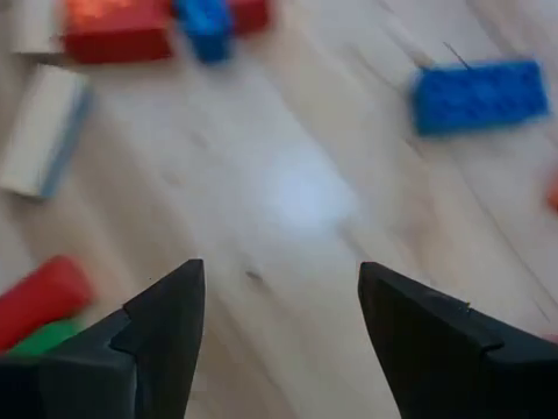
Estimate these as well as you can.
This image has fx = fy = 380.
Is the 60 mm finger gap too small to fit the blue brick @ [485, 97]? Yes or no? no
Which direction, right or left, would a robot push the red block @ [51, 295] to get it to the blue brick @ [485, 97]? right
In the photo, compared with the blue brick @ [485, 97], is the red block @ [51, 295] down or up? down
